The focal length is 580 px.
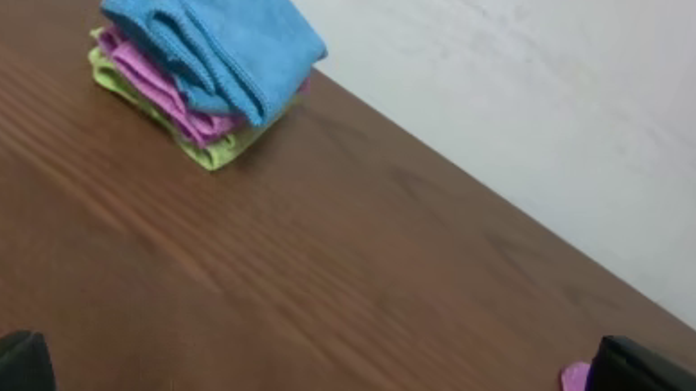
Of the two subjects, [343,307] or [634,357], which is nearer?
[634,357]

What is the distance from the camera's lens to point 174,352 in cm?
27.9

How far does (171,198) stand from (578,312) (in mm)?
397

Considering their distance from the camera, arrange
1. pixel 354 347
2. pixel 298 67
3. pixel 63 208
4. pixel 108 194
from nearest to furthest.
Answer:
pixel 63 208, pixel 108 194, pixel 354 347, pixel 298 67

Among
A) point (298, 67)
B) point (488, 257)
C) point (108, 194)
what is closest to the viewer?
point (108, 194)

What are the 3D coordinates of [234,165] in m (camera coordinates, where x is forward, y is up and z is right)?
(0.412, 0.021, -0.082)

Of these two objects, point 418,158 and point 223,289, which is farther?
point 418,158

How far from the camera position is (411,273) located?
0.45m

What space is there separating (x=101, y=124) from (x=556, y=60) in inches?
18.28

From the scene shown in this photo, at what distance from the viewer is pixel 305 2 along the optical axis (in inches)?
24.92

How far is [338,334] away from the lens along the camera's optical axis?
354 millimetres

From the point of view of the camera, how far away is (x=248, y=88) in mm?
356

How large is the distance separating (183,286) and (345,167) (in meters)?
0.22

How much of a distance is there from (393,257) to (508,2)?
0.32m

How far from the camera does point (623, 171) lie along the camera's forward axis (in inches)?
25.77

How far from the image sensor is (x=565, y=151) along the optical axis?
25.83 inches

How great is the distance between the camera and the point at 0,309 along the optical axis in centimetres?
24.4

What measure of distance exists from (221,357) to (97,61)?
0.729 ft

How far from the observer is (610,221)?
683 mm

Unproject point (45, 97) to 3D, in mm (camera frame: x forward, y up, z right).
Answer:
(348, 61, -189)

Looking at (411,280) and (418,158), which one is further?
(418,158)

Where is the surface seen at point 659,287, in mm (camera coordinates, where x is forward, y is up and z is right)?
(709, -107, 363)

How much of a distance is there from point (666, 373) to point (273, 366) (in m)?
0.25
